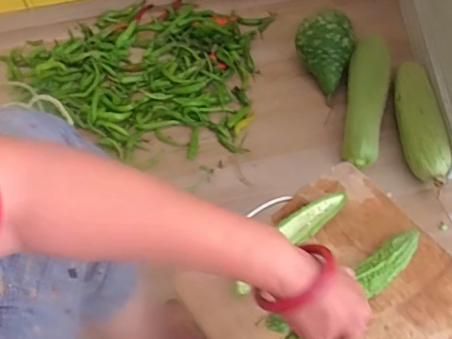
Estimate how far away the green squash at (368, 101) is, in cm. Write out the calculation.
Edge pixels: (373, 35), (360, 168)
Actual size ~ 27.9 cm
Size in the image = sqrt((373 - 360)**2 + (168 - 35)**2) = 134 px
Focal length ~ 470 px
Distance from the camera = focal length * actual size / size in the image = 470 * 27.9 / 134 = 97.9 cm
